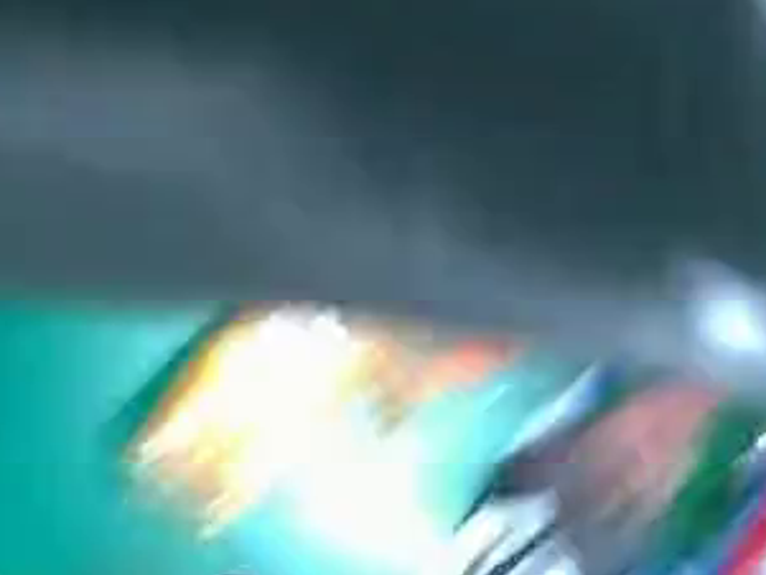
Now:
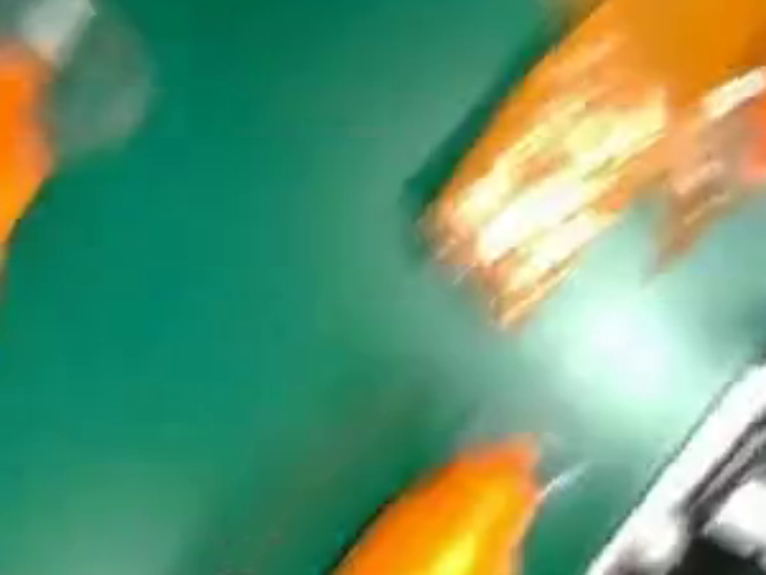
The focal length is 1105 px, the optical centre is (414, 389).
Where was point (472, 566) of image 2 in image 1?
out of view
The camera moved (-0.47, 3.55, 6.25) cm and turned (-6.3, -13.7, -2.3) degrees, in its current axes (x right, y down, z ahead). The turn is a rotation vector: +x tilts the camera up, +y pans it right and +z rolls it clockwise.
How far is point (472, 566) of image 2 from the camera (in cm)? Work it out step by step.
Same point in image 1: out of view, so can't triangulate
Estimated depth ~ 54.3 cm
